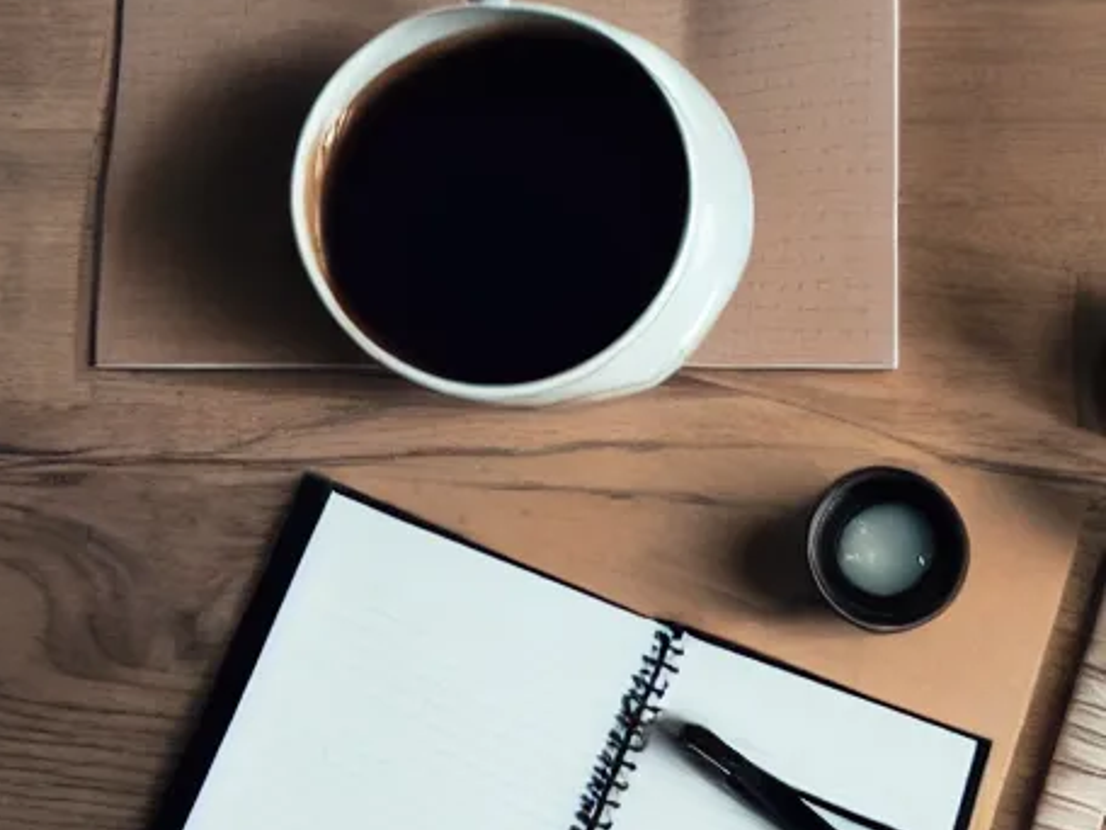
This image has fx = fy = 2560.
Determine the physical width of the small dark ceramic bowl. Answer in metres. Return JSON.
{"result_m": 0.055}

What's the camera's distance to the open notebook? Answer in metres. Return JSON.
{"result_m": 0.866}

